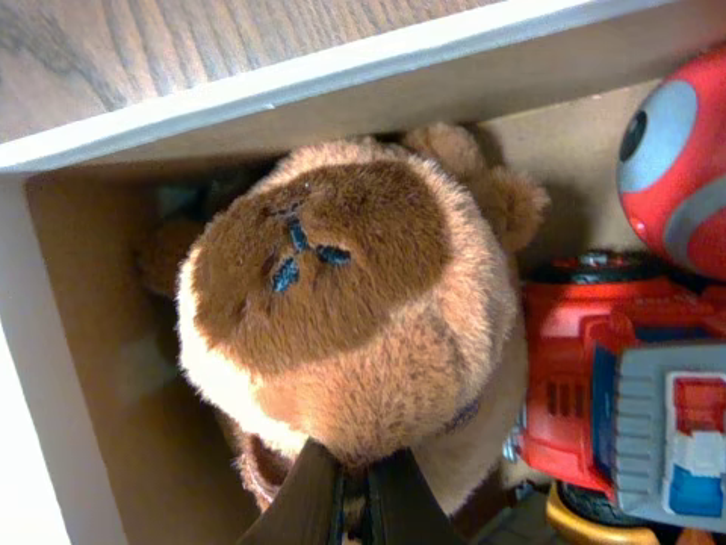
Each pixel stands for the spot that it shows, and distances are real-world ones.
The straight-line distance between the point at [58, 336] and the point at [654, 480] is 5 inches.
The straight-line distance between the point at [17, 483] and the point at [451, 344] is 8 inches.
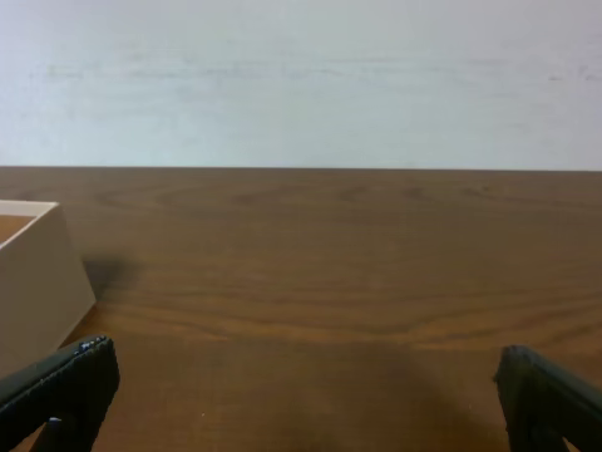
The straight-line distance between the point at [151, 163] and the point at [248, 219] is 9 inches.
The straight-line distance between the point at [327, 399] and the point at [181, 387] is 4 inches.
